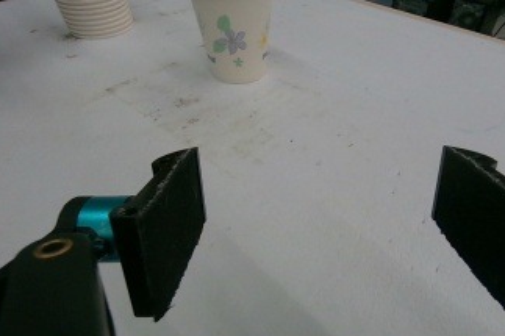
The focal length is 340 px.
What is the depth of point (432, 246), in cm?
19.3
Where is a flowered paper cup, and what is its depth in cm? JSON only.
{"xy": [233, 19], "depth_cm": 27.1}
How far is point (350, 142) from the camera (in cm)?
25.7
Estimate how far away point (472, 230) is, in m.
0.10
